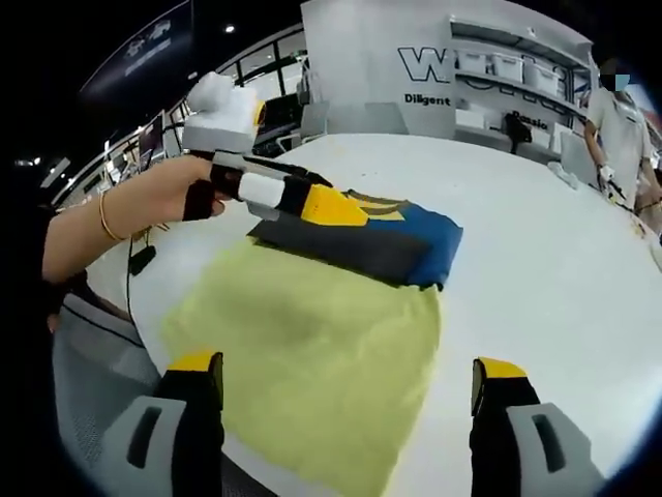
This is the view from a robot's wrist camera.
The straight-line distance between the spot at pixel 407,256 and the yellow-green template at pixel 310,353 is 0.176 m.
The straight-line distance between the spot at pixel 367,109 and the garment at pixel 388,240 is 1.825 m.
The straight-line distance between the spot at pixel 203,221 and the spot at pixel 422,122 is 2.543 m.
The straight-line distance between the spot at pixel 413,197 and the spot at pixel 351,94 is 2.441 m.
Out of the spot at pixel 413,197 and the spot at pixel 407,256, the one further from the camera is the spot at pixel 413,197.
